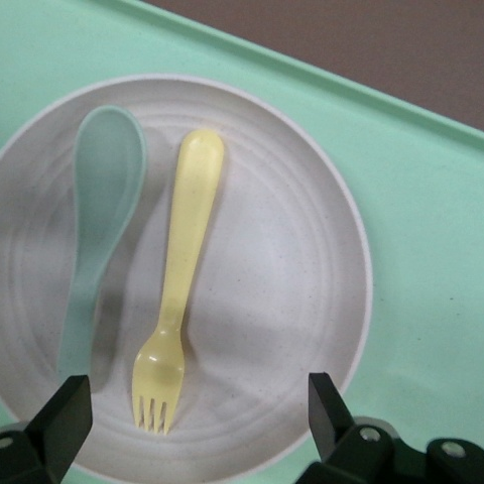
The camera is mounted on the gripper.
### Is the tray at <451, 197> less than 0.3 m from where the fingers end?
Yes

### At what distance from the camera does the plate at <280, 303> appear?
0.205 m

### Does the extended centerline of the gripper come within 0.013 m of the fork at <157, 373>?
No

### Distance from the end of the fingers to the spoon at <110, 161>, please.
0.110 m

### Before approaching the plate, how far must I move horizontally and vertically to be lined up?
0.040 m to the right, then 0.024 m up

### Along the tool's pointing axis, how far past the tip is the fork?
0.034 m

